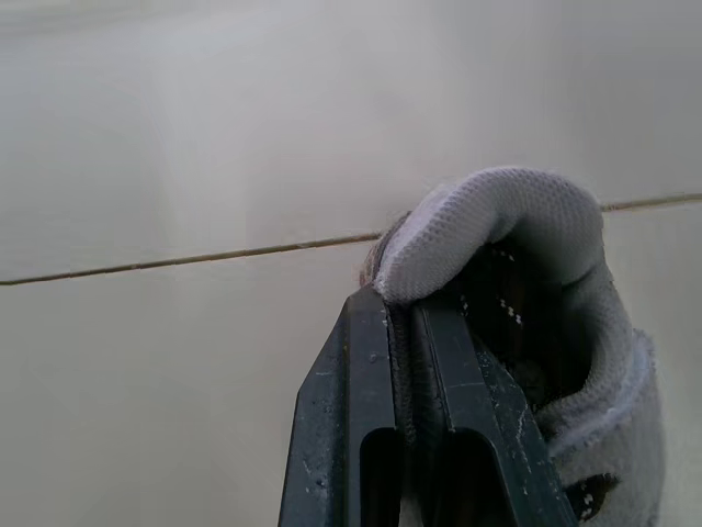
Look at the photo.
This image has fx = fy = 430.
- Judging by depth only, is the point at column 409, row 436 nearer to the viewer than the point at column 484, row 287? Return a boolean.
- True
- Tell me the distance from the camera to the point at column 436, row 243. Report lengths in mm.
- It's about 76 mm away.
- Please verify whether the lens is less than 130 mm from the point at column 597, row 404. Return a boolean.
- True
